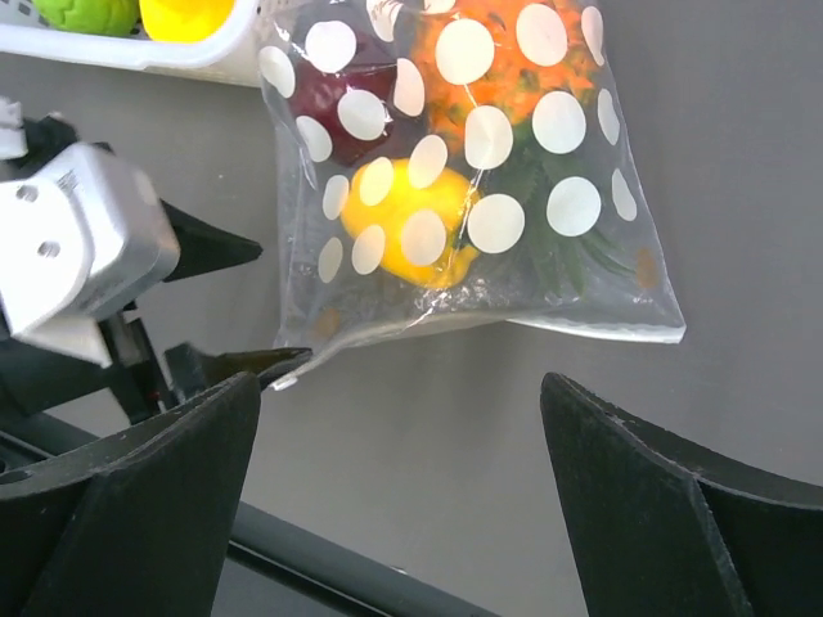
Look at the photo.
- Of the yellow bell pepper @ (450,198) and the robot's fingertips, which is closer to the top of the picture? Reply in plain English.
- The yellow bell pepper @ (450,198) is closer to the top edge than the robot's fingertips.
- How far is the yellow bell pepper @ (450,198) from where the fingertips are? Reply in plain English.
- 14.1 cm away.
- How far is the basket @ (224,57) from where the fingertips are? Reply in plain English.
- 23.5 cm away.
